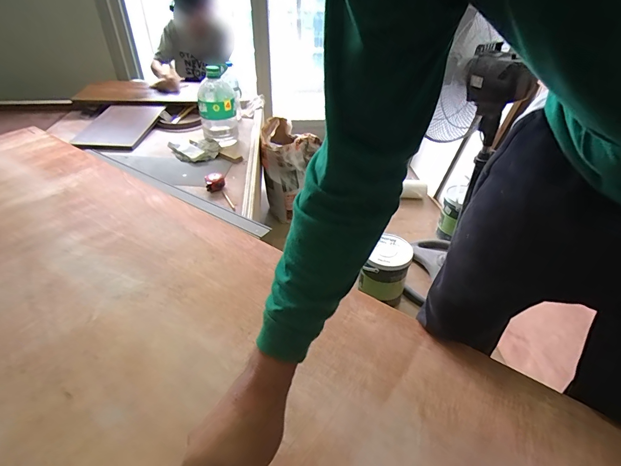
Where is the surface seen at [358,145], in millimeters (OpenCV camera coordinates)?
(42, -75, 304)

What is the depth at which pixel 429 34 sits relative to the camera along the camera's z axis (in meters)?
0.265

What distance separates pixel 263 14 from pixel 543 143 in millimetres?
2030

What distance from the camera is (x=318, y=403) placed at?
1.865ft

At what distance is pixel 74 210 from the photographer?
1.057m

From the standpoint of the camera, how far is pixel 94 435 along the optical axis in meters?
0.527

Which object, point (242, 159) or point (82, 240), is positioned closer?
point (82, 240)

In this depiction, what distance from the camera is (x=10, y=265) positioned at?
835mm

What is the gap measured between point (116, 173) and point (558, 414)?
4.444 feet

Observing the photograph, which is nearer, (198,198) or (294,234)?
(294,234)

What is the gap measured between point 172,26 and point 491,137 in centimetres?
187.3

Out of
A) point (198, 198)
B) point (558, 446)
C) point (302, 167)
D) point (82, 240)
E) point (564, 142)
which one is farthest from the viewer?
point (302, 167)

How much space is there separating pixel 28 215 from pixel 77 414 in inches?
28.70

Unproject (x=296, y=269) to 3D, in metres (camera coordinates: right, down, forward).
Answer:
(-0.014, 0.036, 0.348)

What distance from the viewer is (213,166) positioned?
135.9 cm

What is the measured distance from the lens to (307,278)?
35.0 cm

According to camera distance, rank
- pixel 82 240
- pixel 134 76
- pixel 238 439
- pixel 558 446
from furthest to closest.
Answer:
pixel 134 76 → pixel 82 240 → pixel 558 446 → pixel 238 439

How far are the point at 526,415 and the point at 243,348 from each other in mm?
474

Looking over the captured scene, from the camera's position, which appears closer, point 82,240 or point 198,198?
point 82,240

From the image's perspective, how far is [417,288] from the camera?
4.525 ft

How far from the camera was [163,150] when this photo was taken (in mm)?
1490

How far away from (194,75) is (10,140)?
47.14 inches

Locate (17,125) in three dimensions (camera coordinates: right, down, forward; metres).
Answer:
(-1.406, -0.515, 1.691)
